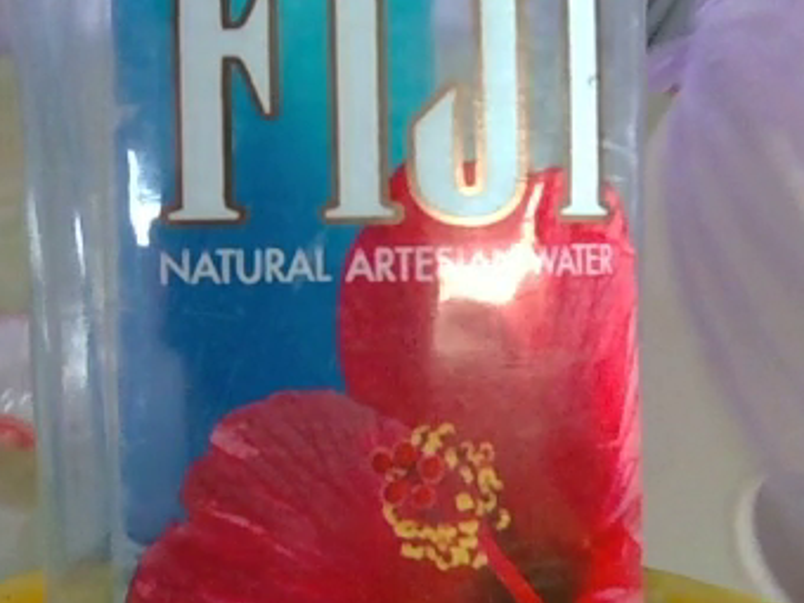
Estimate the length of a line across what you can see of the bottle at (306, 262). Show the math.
True span ≈ 4.4 cm
Edges: (34, 262), (632, 262)
Apparent span = 632 − 34 = 598 px
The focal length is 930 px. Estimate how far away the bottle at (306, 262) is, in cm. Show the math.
Distance from the camera = focal length × true span ÷ apparent span = 930 × 4.4 ÷ 598 = 6.8 cm
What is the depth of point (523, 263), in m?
0.07
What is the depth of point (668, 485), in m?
0.19
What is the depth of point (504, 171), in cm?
6.7
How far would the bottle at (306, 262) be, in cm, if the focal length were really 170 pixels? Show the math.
Distance from the camera = focal length × true span ÷ apparent span = 170 × 4.4 ÷ 598 = 1.3 cm
